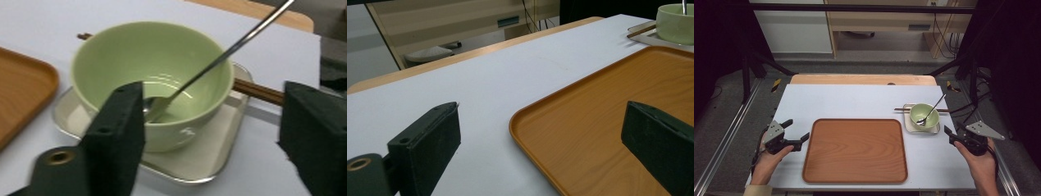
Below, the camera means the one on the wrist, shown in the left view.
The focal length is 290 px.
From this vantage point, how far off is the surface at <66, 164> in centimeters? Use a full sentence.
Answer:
From where the picture was taken, the surface at <66, 164> is about 6.5 centimetres away.
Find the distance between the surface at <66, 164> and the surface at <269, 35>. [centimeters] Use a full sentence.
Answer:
The real-world distance between the surface at <66, 164> and the surface at <269, 35> is approximately 36.1 centimetres.
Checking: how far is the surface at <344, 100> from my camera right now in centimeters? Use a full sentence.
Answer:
The distance from the camera to the surface at <344, 100> is 118.3 centimetres.
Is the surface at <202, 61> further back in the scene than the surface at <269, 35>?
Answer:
nope
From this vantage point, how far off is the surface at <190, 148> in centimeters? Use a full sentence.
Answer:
The camera is separated from the surface at <190, 148> by 24.5 centimetres.
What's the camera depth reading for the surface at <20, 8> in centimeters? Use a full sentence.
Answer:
In camera coordinates, the surface at <20, 8> has a depth of 38.8 centimetres.
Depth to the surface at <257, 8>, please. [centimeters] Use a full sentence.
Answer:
The surface at <257, 8> lies at roughly 47.2 centimetres from the camera.
